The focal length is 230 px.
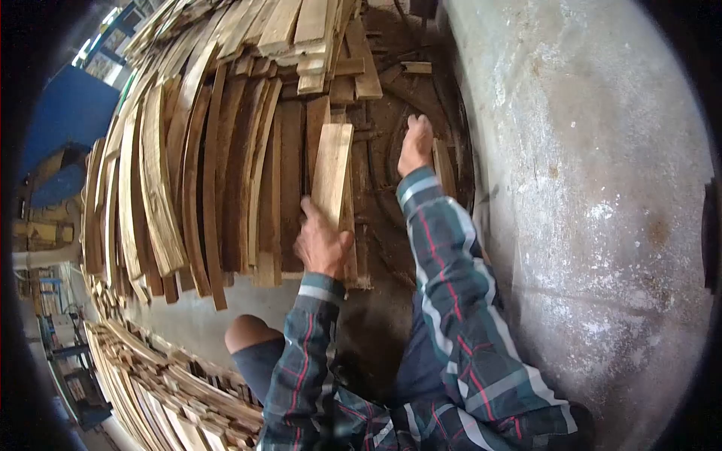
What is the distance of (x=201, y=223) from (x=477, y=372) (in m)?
0.395

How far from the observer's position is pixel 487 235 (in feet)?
1.594

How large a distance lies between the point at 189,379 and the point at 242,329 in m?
0.411

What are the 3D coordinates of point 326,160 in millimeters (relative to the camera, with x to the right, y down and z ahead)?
(-72, -132, 388)

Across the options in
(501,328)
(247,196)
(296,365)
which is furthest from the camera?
(247,196)

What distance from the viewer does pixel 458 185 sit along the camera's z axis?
0.585 m

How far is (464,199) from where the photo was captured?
0.578 m

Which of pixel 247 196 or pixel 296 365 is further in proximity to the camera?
pixel 247 196

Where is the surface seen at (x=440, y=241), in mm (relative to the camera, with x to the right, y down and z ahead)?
(99, 8, 305)

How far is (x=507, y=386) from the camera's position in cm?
15.1

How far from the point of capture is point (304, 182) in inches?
17.48

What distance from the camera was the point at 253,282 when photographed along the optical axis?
0.384 meters

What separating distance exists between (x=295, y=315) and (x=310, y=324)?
29 millimetres

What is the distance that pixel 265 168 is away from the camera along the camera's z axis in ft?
1.266

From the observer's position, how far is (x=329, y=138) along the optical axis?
15.22 inches

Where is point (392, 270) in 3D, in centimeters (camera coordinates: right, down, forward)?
(6.8, 9.3, 61.4)

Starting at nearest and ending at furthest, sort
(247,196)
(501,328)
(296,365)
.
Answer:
(501,328)
(296,365)
(247,196)

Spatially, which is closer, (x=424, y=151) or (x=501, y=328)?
(x=501, y=328)

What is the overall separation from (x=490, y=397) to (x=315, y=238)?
1.031 feet

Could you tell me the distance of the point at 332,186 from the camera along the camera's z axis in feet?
1.267

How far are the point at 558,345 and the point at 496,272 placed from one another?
9.41 inches

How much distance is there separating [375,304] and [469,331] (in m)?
0.406

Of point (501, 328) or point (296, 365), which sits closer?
point (501, 328)
